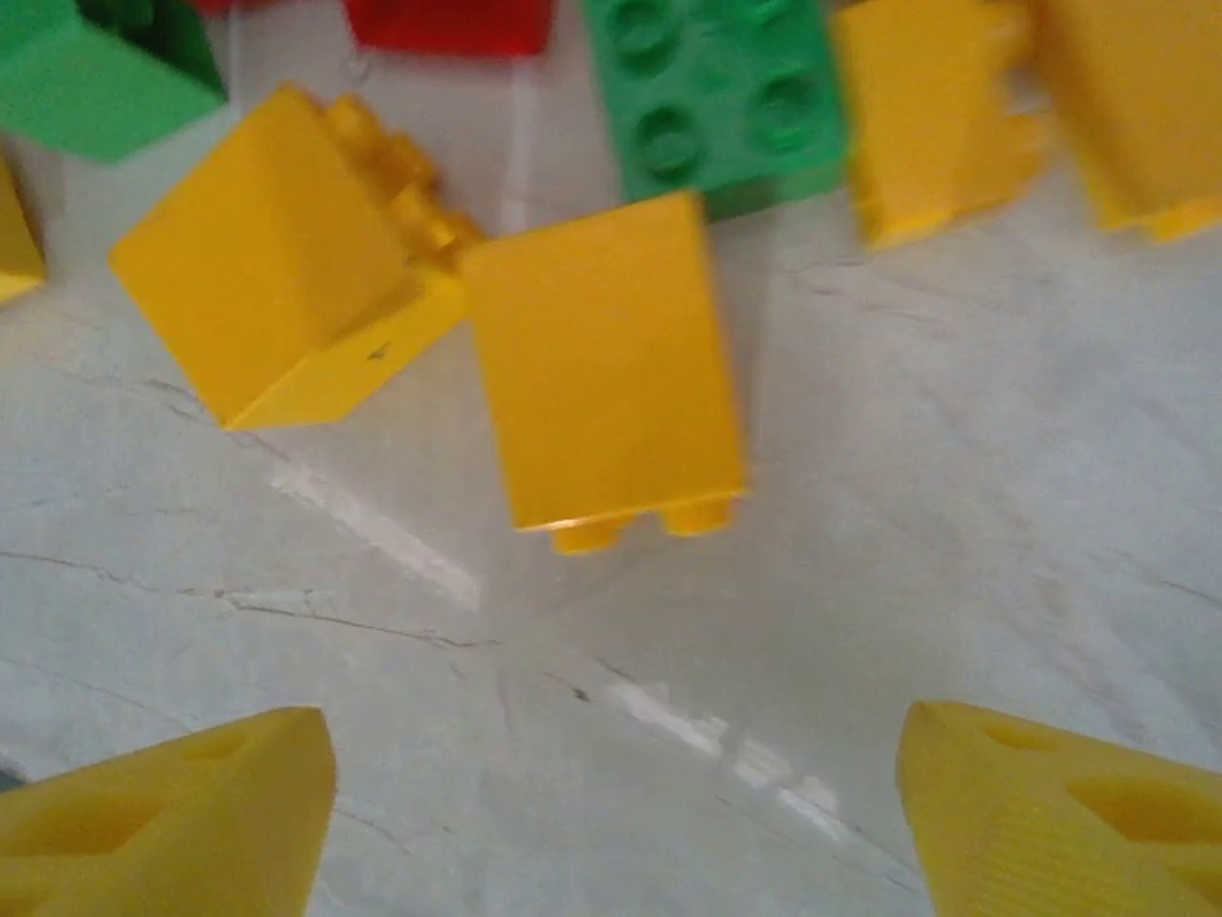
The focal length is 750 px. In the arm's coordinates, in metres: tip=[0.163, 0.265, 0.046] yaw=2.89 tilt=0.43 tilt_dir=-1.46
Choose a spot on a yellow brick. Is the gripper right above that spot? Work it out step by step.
Yellow brick: pixel (602, 373)
Where the gripper would land: (648, 650)
Offset right in the image ≈ -0.002 m
Offset up in the image ≈ 0.046 m
Image right, in the arm's axes = (cos(yaw), sin(yaw)) = (cos(2.89), sin(2.89)) = (-0.969, 0.249)
Image up, in the arm's axes = (-sin(yaw), cos(yaw)) = (-0.249, -0.969)
Move = offset right × image right + offset up × image up = -0.002 × (-0.969, 0.249) + 0.046 × (-0.249, -0.969) = (-0.010, -0.045) m
New position = tip + move = (0.163, 0.265) + (-0.010, -0.045) = (0.153, 0.220) m
Distance to move = √((-0.010)² + (-0.045)²) = 0.046 m
Lined up (within 0.02 m)? 0.046 ≥ 0.02, so no
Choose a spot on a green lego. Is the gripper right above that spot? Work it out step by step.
Green lego: pixel (716, 98)
Where the gripper would land: (648, 650)
Offset right in the image ≈ 0.013 m
Offset up in the image ≈ 0.083 m
Image right, in the arm's axes = (cos(yaw), sin(yaw)) = (cos(2.89), sin(2.89)) = (-0.969, 0.249)
Image up, in the arm's axes = (-sin(yaw), cos(yaw)) = (-0.249, -0.969)
Move = offset right × image right + offset up × image up = 0.013 × (-0.969, 0.249) + 0.083 × (-0.249, -0.969) = (-0.033, -0.077) m
New position = tip + move = (0.163, 0.265) + (-0.033, -0.077) = (0.130, 0.188) m
Distance to move = √((-0.033)² + (-0.077)²) = 0.084 m
Lined up (within 0.02 m)? 0.084 ≥ 0.02, so no
